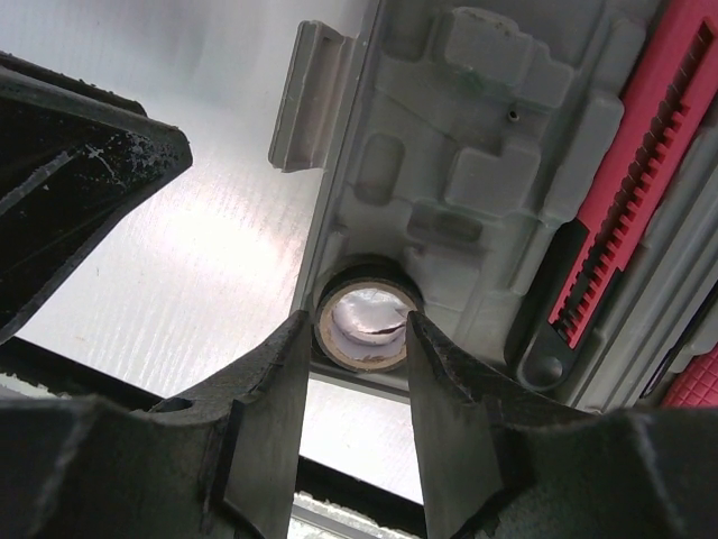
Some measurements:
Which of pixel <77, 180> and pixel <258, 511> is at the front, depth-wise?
pixel <258, 511>
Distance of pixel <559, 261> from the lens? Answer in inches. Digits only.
6.2
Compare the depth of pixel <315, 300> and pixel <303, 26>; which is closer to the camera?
pixel <303, 26>
